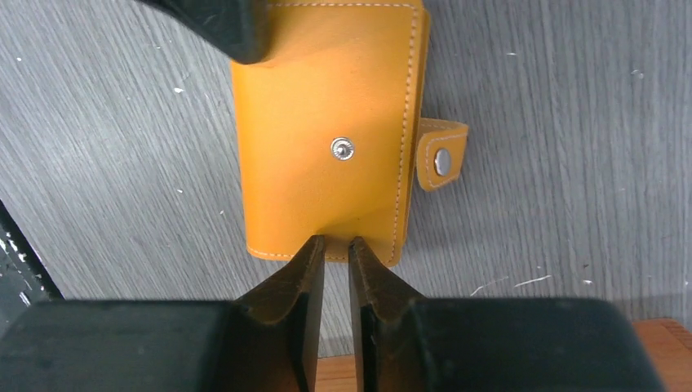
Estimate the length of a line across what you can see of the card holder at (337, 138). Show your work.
Actual span ≈ 8.8 cm
Edges: (237, 133), (467, 133)
Apparent span = 467 - 237 = 230 px
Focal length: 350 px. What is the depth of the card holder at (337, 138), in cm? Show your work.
Distance = focal length × actual span / apparent span = 350 × 8.8 / 230 = 13.4 cm
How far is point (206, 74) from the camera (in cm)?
15.5
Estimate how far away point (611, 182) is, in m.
0.149
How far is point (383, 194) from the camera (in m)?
0.136
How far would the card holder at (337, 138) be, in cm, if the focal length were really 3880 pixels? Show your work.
Distance = focal length × actual span / apparent span = 3880 × 8.8 / 230 = 148.5 cm
